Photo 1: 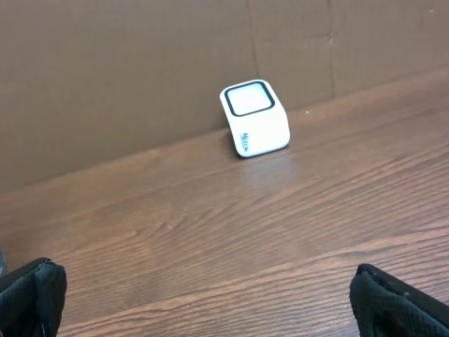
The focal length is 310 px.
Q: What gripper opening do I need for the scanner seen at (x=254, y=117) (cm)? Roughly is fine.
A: Approximately 9 centimetres
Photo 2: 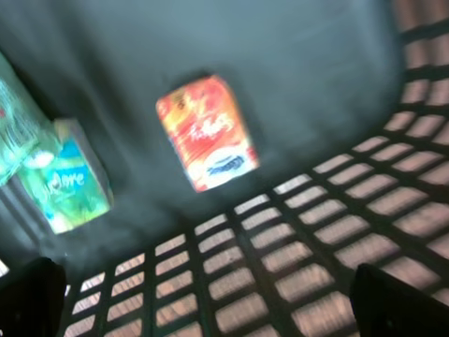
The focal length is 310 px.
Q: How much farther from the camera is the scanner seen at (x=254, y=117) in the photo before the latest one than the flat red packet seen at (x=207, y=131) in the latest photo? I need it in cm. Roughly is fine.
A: 26 centimetres
